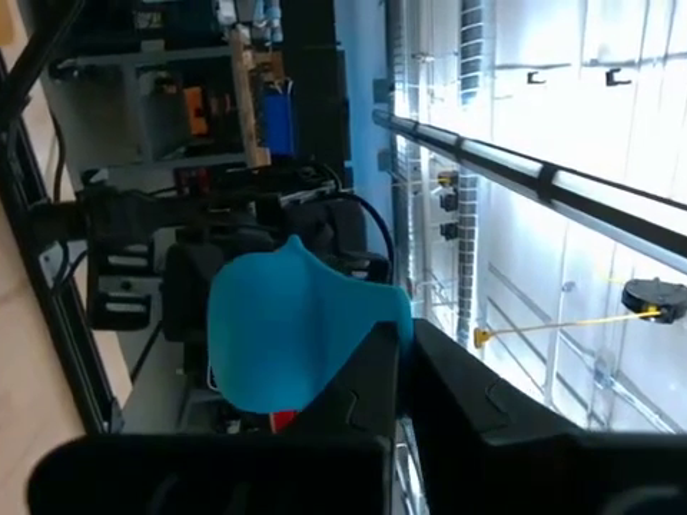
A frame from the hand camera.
The real-world distance between the point at (x=587, y=47) and the point at (x=76, y=168) is approximately 3.03 metres.
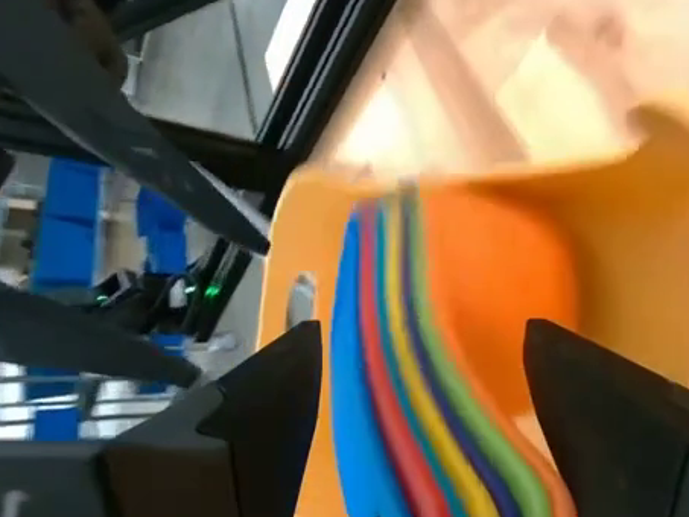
The real-world distance between the point at (x=9, y=236) and the point at (x=69, y=218) is approximately 0.44 metres.
